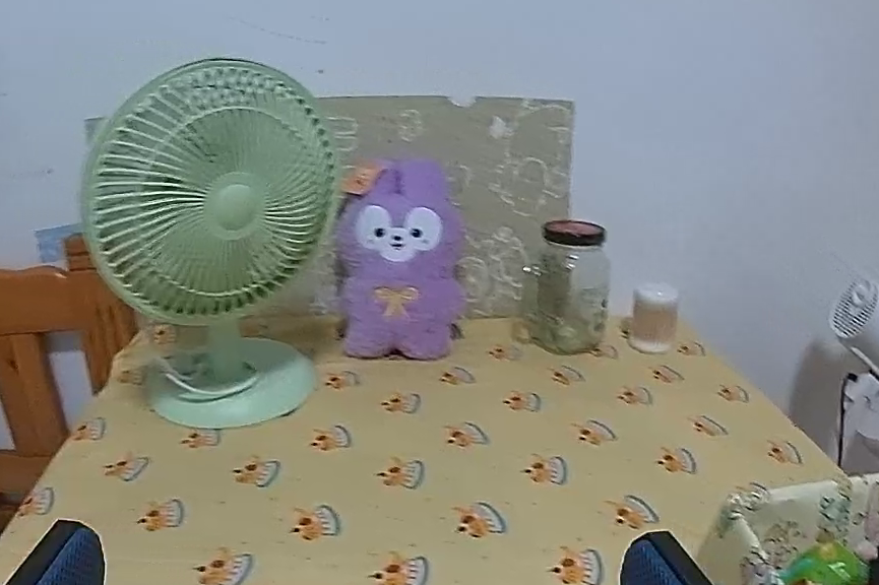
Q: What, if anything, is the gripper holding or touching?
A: The gripper is not holding or touching anything.
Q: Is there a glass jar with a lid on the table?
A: Yes, there is.
Q: Please, the length of the purple plush rabbit near (400, 274)? (in cm)
A: 22.6
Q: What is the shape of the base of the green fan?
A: Round
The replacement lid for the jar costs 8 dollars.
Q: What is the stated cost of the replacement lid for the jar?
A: The replacement lid costs 8 dollars.
